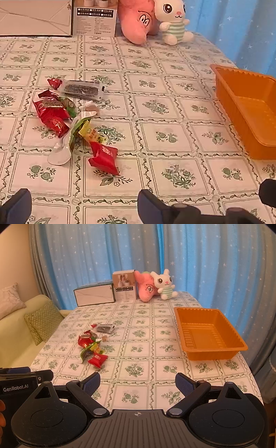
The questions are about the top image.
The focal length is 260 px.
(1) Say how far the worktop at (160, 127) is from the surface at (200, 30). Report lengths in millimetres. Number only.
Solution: 750
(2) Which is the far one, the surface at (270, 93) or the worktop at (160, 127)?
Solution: surface at (270, 93)
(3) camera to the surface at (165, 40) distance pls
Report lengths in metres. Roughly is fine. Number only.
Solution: 0.80
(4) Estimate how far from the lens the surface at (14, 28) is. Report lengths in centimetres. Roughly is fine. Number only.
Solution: 69
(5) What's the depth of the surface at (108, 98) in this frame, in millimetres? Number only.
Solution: 516
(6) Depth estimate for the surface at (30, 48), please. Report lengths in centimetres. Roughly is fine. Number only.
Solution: 65
